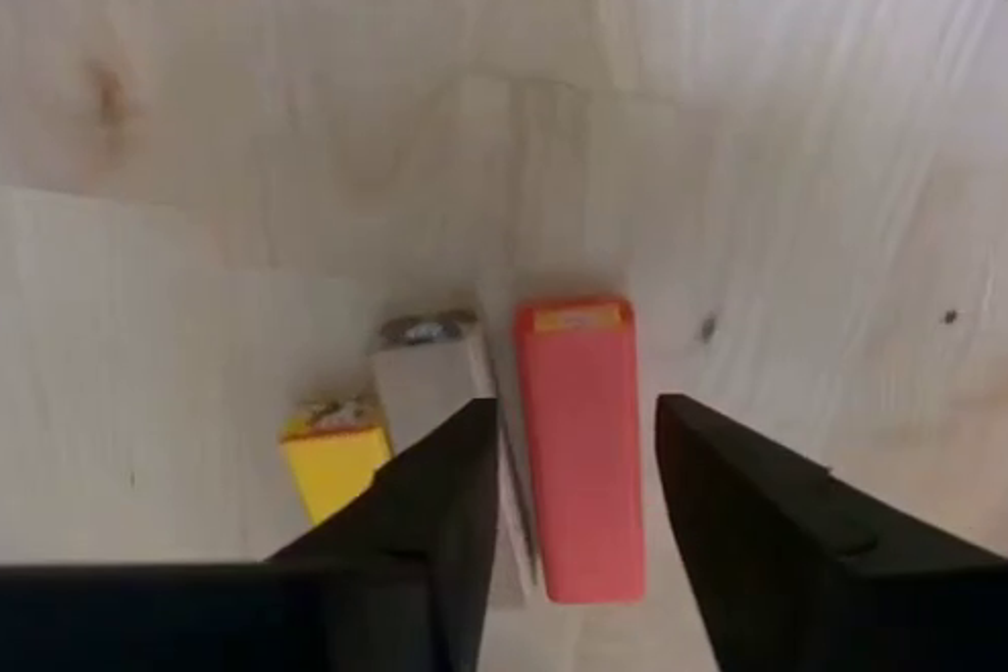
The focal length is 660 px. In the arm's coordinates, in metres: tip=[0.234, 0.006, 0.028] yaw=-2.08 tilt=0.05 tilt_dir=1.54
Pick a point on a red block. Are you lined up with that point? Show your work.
Red block: at (574, 331)
Where the gripper would land: (575, 361)
Offset right in the picture ≈ -0.001 m
Offset up in the picture ≈ 0.005 m
Picture right, in the arm's axes = (cos(yaw), sin(yaw)) = (cos(-2.08), sin(-2.08)) = (-0.487, -0.873)
Picture up, in the arm's axes = (-sin(yaw), cos(yaw)) = (0.873, -0.487)
Move = offset right × picture right + offset up × picture up = -0.001 × (-0.487, -0.873) + 0.005 × (0.873, -0.487) = (0.005, -0.002) m
New position = tip + move = (0.234, 0.006) + (0.005, -0.002) = (0.239, 0.004) m
Length of the move = √(0.005² + (-0.002)²) = 0.005 m
Lined up (within 0.02 m)? 0.005 < 0.02, so yes
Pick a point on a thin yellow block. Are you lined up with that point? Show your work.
Thin yellow block: at (333, 442)
Where the gripper would land: (575, 361)
Offset right in the picture ≈ -0.051 m
Offset up in the picture ≈ -0.020 m
Picture right, in the arm's axes = (cos(yaw), sin(yaw)) = (cos(-2.08), sin(-2.08)) = (-0.487, -0.873)
Picture up, in the arm's axes = (-sin(yaw), cos(yaw)) = (0.873, -0.487)
Move = offset right × picture right + offset up × picture up = -0.051 × (-0.487, -0.873) + (-0.020) × (0.873, -0.487) = (0.007, 0.054) m
New position = tip + move = (0.234, 0.006) + (0.007, 0.054) = (0.241, 0.060) m
Length of the move = √(0.007² + 0.054²) = 0.054 m
Lined up (within 0.02 m)? 0.054 ≥ 0.02, so no
